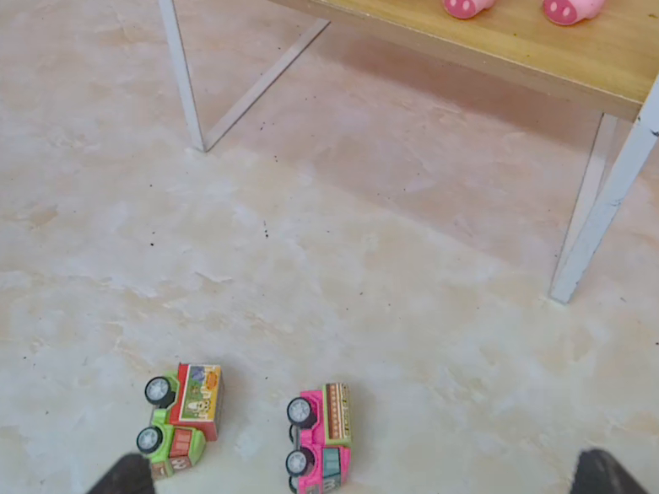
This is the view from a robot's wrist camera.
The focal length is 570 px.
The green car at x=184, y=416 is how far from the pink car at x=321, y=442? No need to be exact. 72 millimeters.
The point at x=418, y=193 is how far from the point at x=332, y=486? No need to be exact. 199 millimeters.
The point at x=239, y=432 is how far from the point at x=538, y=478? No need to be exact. 162 millimeters.
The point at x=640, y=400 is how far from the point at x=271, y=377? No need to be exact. 214 millimeters.
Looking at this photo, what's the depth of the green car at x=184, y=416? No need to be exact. 311 millimeters.
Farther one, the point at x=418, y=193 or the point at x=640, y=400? The point at x=418, y=193.
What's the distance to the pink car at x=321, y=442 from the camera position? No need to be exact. 305 millimeters.
